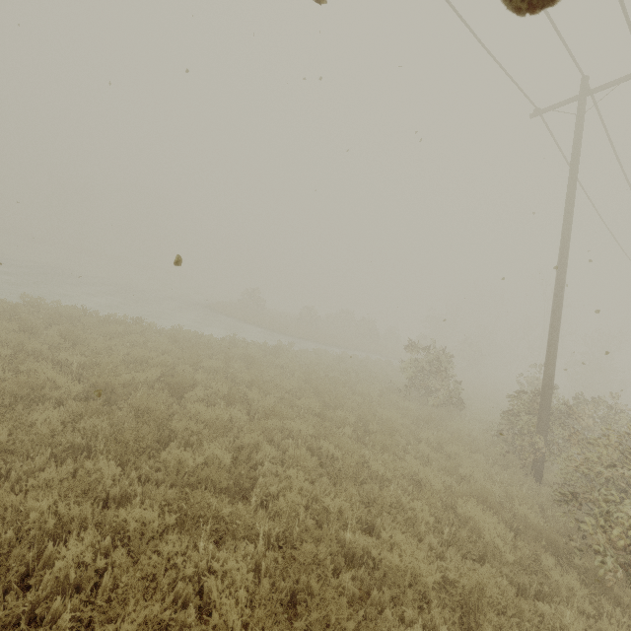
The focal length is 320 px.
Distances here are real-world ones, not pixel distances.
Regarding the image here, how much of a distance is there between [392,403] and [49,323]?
40.0 feet

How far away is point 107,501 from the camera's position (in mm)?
4379

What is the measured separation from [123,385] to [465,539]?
7827mm

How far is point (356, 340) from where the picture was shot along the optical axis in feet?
108

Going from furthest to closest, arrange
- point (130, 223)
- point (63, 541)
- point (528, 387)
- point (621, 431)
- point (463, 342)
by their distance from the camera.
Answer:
point (130, 223) → point (463, 342) → point (528, 387) → point (621, 431) → point (63, 541)

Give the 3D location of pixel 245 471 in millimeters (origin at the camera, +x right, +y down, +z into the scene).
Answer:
(-1154, 2595, 5238)

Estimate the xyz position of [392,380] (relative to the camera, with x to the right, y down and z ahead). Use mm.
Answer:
(3827, 3193, 15602)

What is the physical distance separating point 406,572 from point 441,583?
989 mm

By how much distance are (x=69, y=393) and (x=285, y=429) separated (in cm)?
446

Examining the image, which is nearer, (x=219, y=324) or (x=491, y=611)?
(x=491, y=611)

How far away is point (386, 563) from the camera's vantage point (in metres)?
3.94

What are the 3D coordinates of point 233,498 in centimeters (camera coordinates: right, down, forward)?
(-134, 298, 513)

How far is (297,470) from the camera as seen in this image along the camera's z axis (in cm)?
559

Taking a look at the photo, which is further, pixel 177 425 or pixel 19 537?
pixel 177 425

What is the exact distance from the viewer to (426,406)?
13.2 m

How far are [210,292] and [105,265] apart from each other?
14.5m

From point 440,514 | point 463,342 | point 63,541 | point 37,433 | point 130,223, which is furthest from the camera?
point 130,223

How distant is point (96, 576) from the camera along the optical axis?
312 centimetres

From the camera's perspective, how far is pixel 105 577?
3.01m

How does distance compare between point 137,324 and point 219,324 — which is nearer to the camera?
point 137,324

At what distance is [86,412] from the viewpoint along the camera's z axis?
5.40 metres
